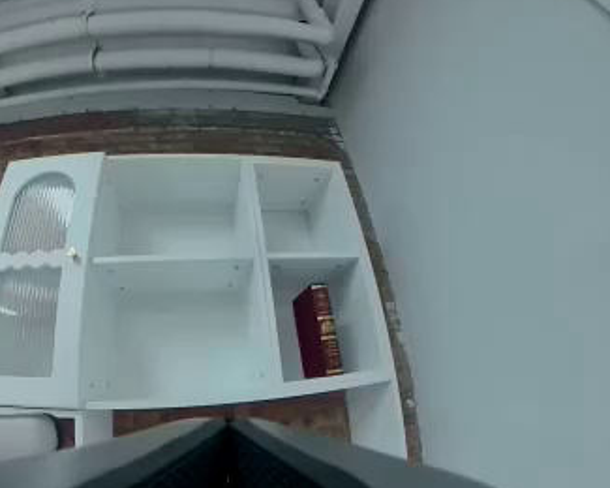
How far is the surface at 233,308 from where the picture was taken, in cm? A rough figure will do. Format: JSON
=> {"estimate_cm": 81}
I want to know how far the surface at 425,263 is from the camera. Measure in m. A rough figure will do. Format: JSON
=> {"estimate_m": 1.00}
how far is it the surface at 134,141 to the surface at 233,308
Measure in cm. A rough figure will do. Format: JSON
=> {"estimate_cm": 88}
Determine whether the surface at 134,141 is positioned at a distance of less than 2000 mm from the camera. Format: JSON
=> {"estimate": true}
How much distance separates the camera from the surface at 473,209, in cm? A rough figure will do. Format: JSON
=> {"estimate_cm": 81}
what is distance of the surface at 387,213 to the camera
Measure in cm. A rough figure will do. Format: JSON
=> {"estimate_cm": 119}
